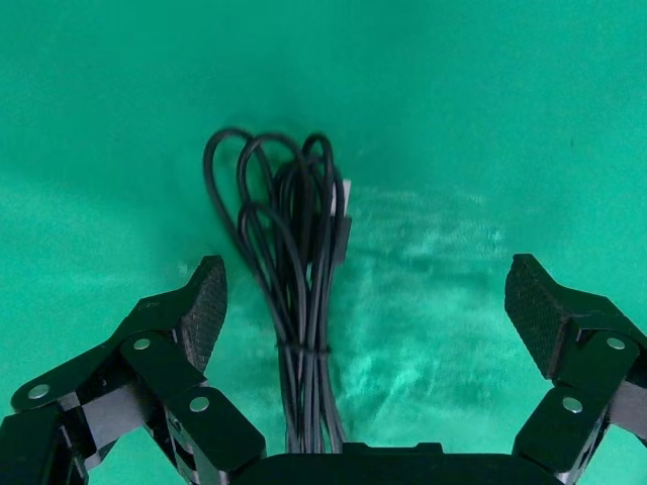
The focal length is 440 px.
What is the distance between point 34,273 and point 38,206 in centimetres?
2.3

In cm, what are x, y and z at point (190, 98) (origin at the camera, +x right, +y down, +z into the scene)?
(-4.2, -4.6, 14.2)

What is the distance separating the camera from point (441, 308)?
0.573 feet

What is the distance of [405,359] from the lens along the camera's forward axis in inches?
7.03

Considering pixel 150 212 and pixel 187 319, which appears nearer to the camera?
pixel 187 319

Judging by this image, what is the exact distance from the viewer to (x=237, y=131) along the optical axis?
14.5cm

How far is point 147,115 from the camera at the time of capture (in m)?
0.141

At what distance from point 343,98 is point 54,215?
0.335 feet

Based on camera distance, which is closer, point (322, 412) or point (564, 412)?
point (564, 412)

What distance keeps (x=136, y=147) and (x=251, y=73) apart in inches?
1.72

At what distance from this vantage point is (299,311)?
0.157m

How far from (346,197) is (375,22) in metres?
0.058

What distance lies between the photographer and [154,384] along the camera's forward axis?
0.287 ft

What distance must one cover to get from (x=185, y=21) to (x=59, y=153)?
0.057 metres

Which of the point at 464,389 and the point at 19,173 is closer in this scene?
the point at 19,173

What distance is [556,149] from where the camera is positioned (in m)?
0.164

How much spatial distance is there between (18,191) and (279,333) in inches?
3.79

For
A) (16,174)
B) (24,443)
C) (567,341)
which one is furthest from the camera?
(16,174)

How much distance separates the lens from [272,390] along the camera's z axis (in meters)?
0.174

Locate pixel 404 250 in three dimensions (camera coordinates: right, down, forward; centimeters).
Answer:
(3.1, 0.3, 16.6)

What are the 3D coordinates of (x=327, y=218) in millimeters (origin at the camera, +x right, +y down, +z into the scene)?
(1, -8, 151)

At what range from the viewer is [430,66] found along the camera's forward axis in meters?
0.150

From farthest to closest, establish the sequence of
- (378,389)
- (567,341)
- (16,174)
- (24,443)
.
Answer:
1. (378,389)
2. (16,174)
3. (567,341)
4. (24,443)
